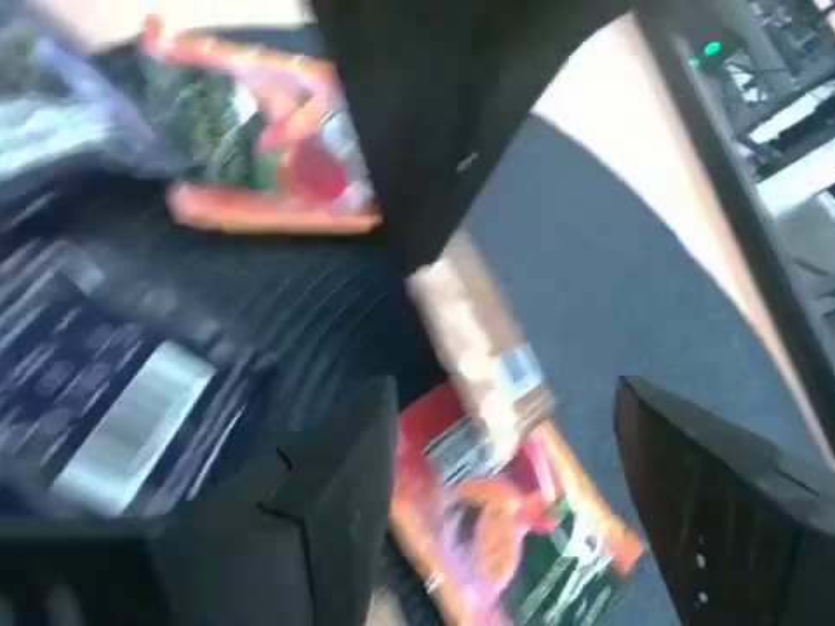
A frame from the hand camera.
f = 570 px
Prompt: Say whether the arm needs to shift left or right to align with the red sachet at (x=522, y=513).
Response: right

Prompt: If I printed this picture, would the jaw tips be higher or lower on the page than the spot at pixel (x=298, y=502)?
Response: higher

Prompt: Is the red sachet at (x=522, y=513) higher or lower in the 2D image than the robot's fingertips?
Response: lower

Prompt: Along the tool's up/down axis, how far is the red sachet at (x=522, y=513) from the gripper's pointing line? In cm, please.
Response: down: 5.0 cm

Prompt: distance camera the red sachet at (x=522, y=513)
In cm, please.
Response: 15.4 cm

